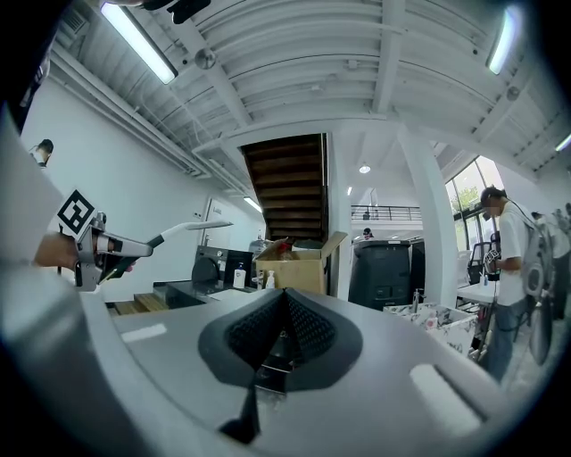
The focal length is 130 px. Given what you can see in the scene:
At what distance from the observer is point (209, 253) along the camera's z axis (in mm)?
1468

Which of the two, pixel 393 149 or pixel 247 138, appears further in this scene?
pixel 393 149

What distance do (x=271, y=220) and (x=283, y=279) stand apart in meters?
2.167

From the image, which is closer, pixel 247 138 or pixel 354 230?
pixel 247 138

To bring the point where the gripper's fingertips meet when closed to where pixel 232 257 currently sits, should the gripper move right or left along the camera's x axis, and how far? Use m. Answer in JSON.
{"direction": "left", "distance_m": 0.616}

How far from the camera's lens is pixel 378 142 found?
3018mm

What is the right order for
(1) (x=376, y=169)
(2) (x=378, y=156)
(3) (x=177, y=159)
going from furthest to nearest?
(1) (x=376, y=169), (2) (x=378, y=156), (3) (x=177, y=159)

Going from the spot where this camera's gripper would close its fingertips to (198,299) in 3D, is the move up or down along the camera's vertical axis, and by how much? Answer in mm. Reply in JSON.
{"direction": "down", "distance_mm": 350}

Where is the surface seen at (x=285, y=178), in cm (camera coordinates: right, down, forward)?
(-1.5, -77.5, 221.2)

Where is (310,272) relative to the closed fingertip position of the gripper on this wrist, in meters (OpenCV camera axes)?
(0.178, 0.287, 0.811)

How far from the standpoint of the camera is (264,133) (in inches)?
60.76

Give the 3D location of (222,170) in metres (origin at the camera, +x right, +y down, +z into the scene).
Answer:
(-1.211, -1.016, 2.308)

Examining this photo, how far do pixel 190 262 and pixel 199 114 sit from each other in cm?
266.8

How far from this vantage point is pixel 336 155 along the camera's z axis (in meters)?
1.360

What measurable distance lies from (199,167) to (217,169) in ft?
1.087

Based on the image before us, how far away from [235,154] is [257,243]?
1.539 m

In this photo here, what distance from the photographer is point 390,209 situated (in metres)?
5.049

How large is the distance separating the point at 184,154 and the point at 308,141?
197.5cm

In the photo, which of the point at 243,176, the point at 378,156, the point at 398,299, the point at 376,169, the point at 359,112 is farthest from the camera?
the point at 376,169

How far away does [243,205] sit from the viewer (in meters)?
4.111

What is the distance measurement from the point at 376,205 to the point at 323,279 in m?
5.959

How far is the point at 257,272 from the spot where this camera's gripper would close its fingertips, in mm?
1024

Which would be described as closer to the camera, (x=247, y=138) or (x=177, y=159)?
(x=247, y=138)

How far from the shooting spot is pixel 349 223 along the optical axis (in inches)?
46.04

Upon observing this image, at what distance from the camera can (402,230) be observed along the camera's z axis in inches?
190.46

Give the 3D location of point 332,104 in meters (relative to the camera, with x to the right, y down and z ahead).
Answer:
(0.554, -1.462, 1.277)

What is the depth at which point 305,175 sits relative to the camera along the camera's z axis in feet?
7.006
